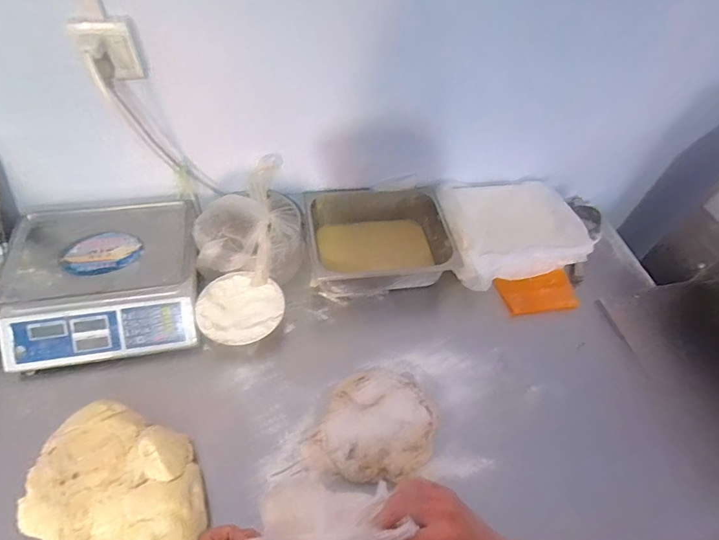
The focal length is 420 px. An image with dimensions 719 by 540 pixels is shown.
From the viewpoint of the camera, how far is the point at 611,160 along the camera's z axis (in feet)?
3.451

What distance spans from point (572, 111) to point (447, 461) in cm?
88.7

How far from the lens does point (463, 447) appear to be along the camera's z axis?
0.755 metres

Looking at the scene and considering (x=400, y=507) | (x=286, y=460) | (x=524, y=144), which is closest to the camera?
(x=400, y=507)

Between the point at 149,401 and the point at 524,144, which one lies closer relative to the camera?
the point at 149,401

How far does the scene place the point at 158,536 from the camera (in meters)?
0.605

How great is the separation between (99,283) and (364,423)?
55.2cm

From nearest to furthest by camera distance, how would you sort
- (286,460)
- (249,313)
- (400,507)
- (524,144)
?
1. (400,507)
2. (286,460)
3. (249,313)
4. (524,144)

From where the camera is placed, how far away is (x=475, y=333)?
0.932m

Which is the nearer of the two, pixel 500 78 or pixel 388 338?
pixel 388 338

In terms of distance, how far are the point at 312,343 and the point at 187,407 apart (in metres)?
0.283

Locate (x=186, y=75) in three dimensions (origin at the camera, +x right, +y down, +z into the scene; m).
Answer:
(-0.356, -0.399, 0.862)

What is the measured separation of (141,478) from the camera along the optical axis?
0.633 m

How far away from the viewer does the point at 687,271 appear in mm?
1043

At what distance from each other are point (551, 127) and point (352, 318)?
73.9 centimetres

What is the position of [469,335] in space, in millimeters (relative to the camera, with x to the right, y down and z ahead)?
(244, 147, 931)

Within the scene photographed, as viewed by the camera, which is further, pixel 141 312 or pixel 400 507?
pixel 141 312

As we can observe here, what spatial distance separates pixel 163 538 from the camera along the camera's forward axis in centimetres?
60.6

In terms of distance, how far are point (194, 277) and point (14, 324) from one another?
0.316m

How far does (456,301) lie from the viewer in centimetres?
95.3

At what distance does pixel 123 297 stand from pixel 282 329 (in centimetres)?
30.6

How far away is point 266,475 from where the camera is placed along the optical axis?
2.360 ft

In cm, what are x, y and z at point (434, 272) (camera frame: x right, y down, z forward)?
(16.9, 0.6, 94.4)
